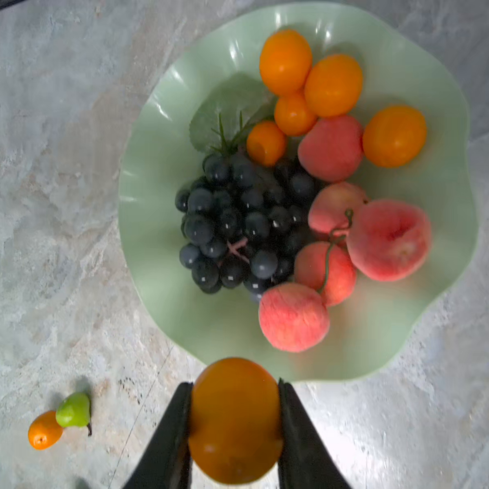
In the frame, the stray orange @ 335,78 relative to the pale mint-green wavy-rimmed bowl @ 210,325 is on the right.
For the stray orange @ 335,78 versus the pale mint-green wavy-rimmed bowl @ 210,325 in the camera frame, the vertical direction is up.
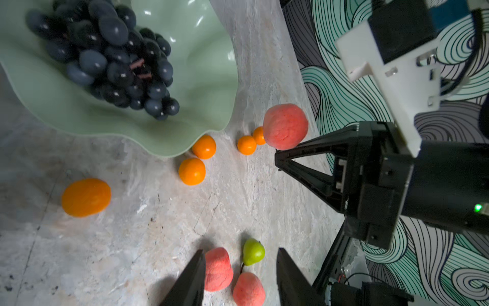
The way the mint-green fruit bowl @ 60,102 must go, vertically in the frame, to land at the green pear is down.
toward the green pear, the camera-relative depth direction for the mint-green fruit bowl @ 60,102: farther
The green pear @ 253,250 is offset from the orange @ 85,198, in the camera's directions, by 0.144 metres right, 0.096 metres down and 0.113 metres forward.
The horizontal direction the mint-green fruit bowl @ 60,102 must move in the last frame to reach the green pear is right.
